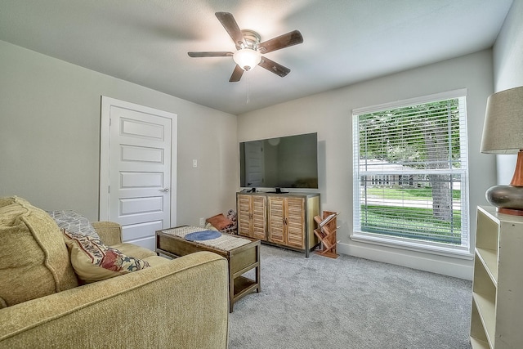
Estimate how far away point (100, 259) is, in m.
0.82
